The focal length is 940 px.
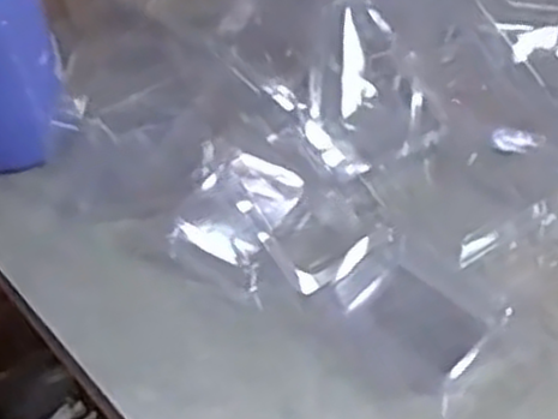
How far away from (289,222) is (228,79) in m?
0.10

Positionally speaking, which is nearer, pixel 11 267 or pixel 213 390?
pixel 213 390

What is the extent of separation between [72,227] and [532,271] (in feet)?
0.86

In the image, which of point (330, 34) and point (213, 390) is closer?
point (213, 390)

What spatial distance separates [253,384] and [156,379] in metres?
0.05

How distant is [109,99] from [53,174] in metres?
0.06

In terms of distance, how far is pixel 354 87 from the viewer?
549 millimetres

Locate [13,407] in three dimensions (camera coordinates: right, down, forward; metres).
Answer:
(-0.231, 0.174, 0.836)

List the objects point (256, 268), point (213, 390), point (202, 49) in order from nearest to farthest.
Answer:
1. point (213, 390)
2. point (256, 268)
3. point (202, 49)

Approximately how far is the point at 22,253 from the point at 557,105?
0.33 meters

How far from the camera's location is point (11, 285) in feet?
1.73

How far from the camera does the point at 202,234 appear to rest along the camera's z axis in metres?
0.54

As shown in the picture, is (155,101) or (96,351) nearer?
(96,351)

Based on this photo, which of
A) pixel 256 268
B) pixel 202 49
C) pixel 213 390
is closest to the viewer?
pixel 213 390

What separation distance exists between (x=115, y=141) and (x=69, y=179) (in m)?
0.04

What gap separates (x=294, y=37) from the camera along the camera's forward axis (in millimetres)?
554

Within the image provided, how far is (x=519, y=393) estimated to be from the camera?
0.46m

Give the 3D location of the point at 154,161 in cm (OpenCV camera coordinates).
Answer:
(-7.3, -2.8, 56.2)

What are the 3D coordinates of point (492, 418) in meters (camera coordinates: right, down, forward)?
(0.106, 0.104, 0.456)

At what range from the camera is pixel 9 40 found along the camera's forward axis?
1.666 ft

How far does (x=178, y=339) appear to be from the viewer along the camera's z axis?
19.54 inches

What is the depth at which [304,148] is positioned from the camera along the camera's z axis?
0.54 metres

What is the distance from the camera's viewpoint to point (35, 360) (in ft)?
2.75
